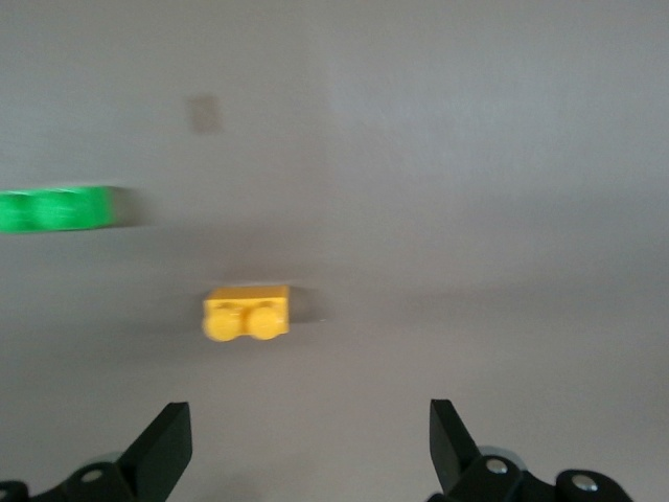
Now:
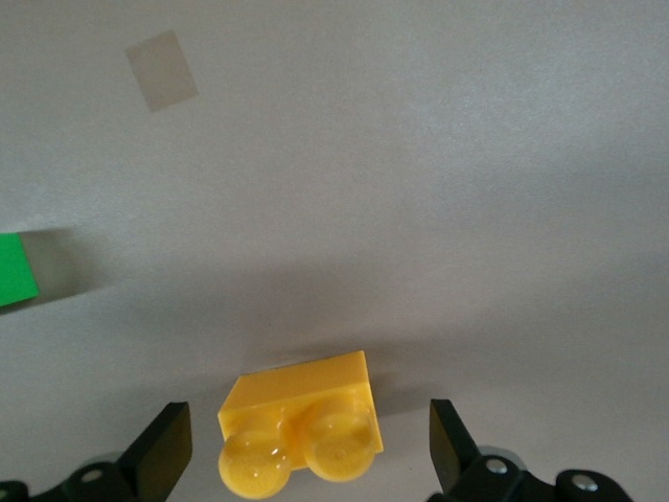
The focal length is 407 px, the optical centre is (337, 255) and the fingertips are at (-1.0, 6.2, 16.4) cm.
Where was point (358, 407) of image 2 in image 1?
[278, 308]
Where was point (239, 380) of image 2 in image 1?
[217, 289]
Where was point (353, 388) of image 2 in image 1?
[278, 299]
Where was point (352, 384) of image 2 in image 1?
[278, 297]
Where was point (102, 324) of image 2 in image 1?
[147, 244]
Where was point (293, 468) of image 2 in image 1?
[241, 333]
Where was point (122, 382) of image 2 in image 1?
[151, 279]
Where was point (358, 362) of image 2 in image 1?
[283, 289]
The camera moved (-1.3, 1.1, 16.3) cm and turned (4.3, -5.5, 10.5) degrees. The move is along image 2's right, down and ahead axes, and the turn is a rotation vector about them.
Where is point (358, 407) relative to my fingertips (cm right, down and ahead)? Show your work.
In image 1: (278, 308)
Lens distortion: small
Corrected for the turn = (278, 308) rotated by (-4.3, 5.5, -10.5) degrees = (330, 345)
Parallax in y = 345 − 407 = -62 px
Pixels from centre = 345 − 255 = 90 px
Depth = (focal length × move down − pixels from centre × move ahead) / parallax = (407 × 1.1 − 90 × 16.3) / (-62) = (447.7 − 1467) / (-62) = -1019.3 / (-62) = 16.4 cm
Right of the camera = (x − centre x) × depth / focal length = (358 − 337) × 16.4 / 407 = 0.8 cm
Down from the camera = (y − centre y) × depth / focal length = (407 − 255) × 16.4 / 407 = 6.1 cm
From the fingertips = (right, down, depth) − fingertips = (0.8, 6.1, 16.4) − (-1.0, 6.2, 16.4) = (1.8, -0.1, 0.0) cm
If I closed now, would that point be between the fingertips? yes
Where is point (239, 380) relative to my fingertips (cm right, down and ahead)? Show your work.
In image 1: (217, 289)
Lens distortion: small
Corrected for the turn = (217, 289) rotated by (-4.3, 5.5, -10.5) degrees = (268, 336)
Parallax in y = 336 − 380 = -44 px
Pixels from centre = 336 − 255 = 81 px
Depth = (focal length × move down − pixels from centre × move ahead) / parallax = (407 × 1.1 − 81 × 16.3) / (-44) = (447.7 − 1320.3) / (-44) = -872.6 / (-44) = 19.8 cm
Right of the camera = (x − centre x) × depth / focal length = (239 − 337) × 19.8 / 407 = -4.8 cm
Down from the camera = (y − centre y) × depth / focal length = (380 − 255) × 19.8 / 407 = 6.1 cm
From the fingertips = (right, down, depth) − fingertips = (-4.8, 6.1, 19.8) − (-1.0, 6.2, 16.4) = (-3.8, -0.1, 3.4) cm
If I closed now, would that point be between the fingertips? no
